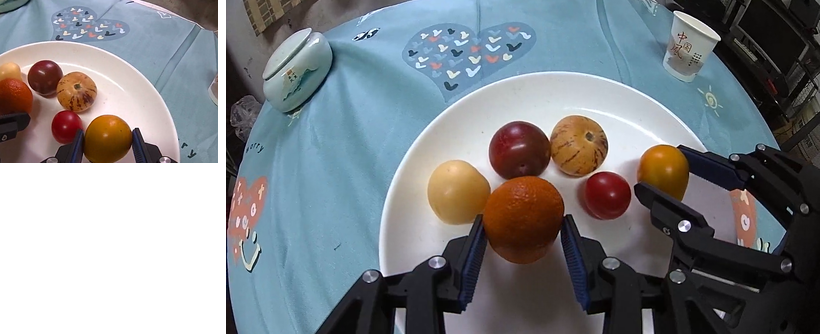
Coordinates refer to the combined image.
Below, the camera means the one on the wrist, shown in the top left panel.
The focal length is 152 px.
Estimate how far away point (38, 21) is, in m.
0.27
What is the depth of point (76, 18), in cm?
29.1
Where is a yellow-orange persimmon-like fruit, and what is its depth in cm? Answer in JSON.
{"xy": [107, 140], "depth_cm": 10.5}
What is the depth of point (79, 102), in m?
0.14
